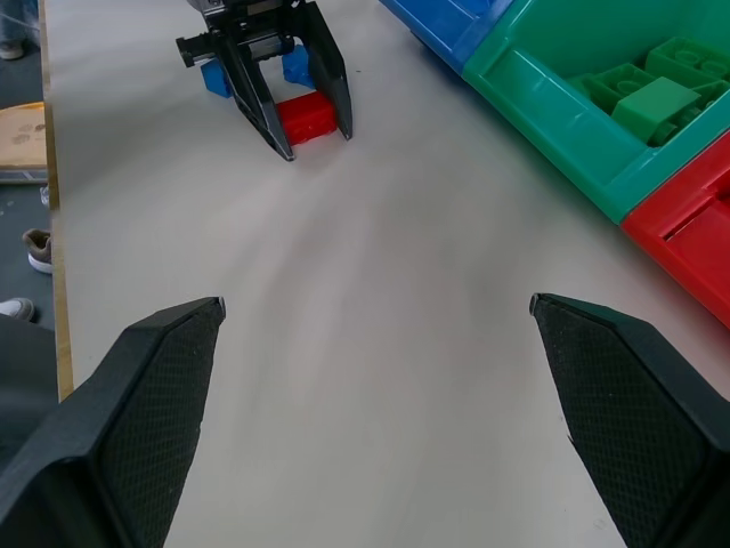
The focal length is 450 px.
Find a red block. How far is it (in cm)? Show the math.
Position in the image: (308, 114)
Edges: (283, 125), (334, 108)
Size in the image = √((334 − 283)² + (125 − 108)²) = 54 px
Actual size ≈ 3.0 cm
Distance from the camera = focal length × actual size / size in the image = 450 × 3.0 / 54 = 25.0 cm
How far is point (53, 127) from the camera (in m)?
0.263
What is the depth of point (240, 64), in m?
0.233
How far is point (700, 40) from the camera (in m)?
0.261
